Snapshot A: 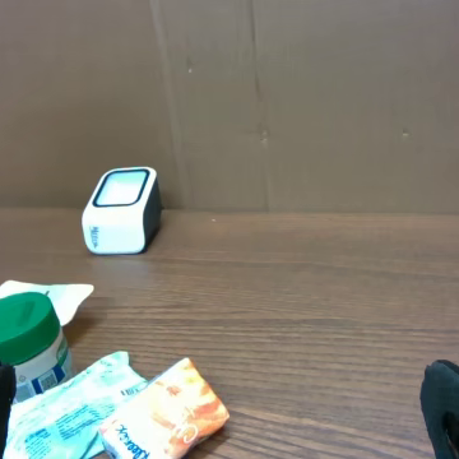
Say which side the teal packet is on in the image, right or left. Left
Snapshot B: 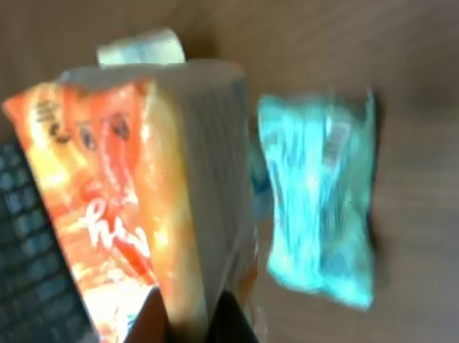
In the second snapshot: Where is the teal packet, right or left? Right
